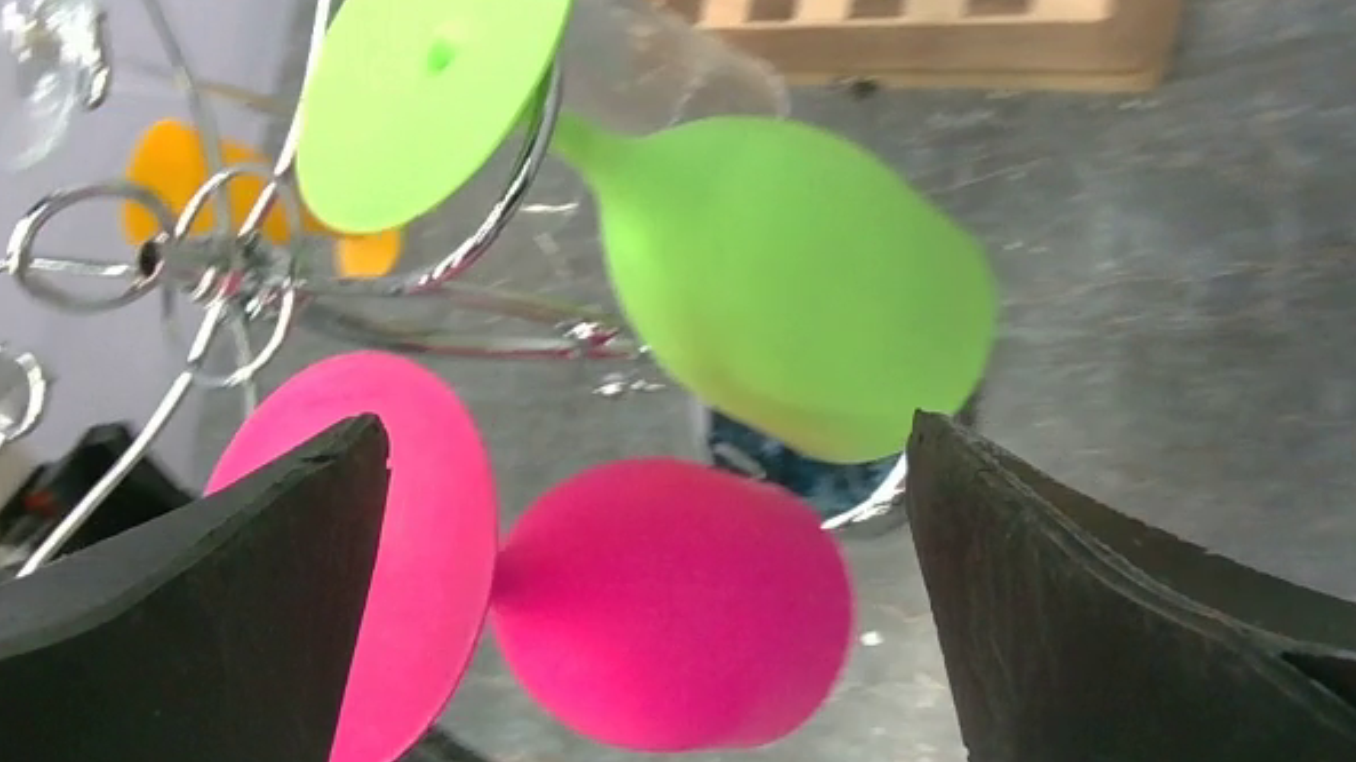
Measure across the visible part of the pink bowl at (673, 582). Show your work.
Physical span ≈ 7.2 cm
Edge pixels: (672, 461), (672, 751)
Apparent span = 751 - 461 = 290 px
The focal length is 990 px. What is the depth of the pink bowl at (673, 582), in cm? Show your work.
Distance = focal length × physical span / apparent span = 990 × 7.2 / 290 = 24.6 cm
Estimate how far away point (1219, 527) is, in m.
0.384
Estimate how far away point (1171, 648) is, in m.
0.072
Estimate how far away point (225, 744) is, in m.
0.093
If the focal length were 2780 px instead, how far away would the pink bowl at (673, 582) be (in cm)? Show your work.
Distance = focal length × physical span / apparent span = 2780 × 7.2 / 290 = 69.0 cm
